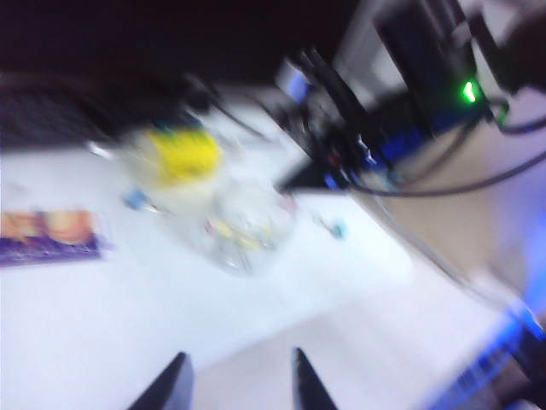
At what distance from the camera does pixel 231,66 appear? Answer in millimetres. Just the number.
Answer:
581
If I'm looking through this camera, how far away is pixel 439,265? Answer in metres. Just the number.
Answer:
0.707
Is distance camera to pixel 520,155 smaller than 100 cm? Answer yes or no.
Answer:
Yes.
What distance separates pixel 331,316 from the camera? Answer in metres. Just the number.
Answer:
0.523
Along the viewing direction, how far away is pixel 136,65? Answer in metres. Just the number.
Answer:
0.497
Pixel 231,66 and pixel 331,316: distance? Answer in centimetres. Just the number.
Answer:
38.9
